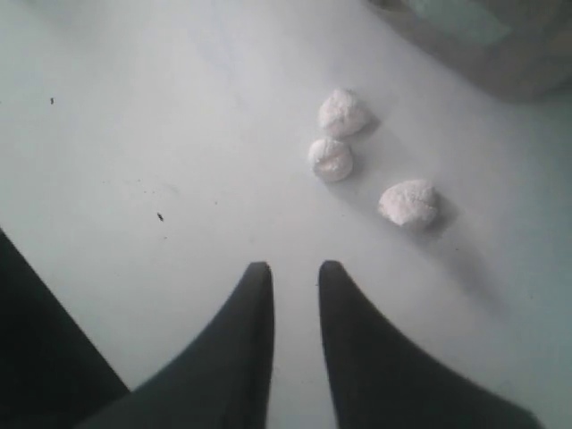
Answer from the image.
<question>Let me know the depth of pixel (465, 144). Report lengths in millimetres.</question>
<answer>I'd say 174 millimetres.</answer>
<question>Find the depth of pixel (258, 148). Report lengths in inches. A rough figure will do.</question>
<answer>8 inches from the camera.</answer>
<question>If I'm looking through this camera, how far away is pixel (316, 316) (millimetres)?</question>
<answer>Looks like 189 millimetres.</answer>
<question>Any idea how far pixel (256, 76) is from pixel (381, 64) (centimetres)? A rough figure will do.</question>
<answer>It comes to 6 centimetres.</answer>
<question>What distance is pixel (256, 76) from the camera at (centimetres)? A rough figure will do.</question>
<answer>I'd say 20 centimetres.</answer>
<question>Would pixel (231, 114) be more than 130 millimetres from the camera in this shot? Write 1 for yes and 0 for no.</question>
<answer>1</answer>
